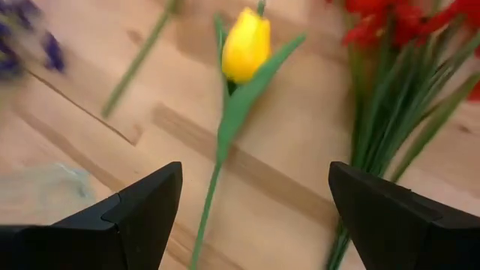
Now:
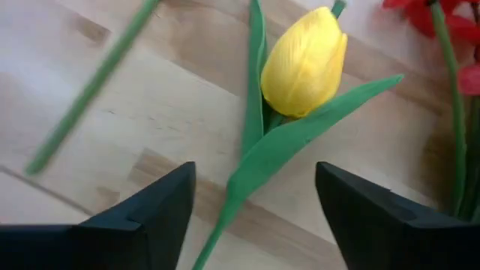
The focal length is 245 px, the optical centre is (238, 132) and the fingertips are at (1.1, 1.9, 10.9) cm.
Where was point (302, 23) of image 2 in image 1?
[238, 20]
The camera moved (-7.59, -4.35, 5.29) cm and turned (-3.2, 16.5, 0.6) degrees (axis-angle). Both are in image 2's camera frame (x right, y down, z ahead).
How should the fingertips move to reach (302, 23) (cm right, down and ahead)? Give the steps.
Match in image 1: (238, 20)
Lens distortion: small
Corrected for the turn = (238, 20) rotated by (3.2, -16.5, -0.6) degrees = (163, -2)
Disparity in x = 163 − 302 = -139 px
Pixels from centre = 163 − 238 = -75 px
Depth = (focal length × move right − pixels from centre × move ahead) / disparity = (245 × (-7.59) − (-75) × 5.29) / (-139) = (-1859.55 − (-396.75)) / (-139) = -1462.8 / (-139) = 10.5 cm
Right of the camera = (x − centre x) × depth / focal length = (302 − 238) × 10.5 / 245 = 2.7 cm
Down from the camera = (y − centre y) × depth / focal length = (23 − 132) × 10.5 / 245 = -4.7 cm
Offset = (right, down, depth) − fingertips = (2.7, -4.7, 10.5) − (1.1, 1.9, 10.9) = (1.6, -6.6, -0.4) cm
Would closing now pinch that exact spot? no
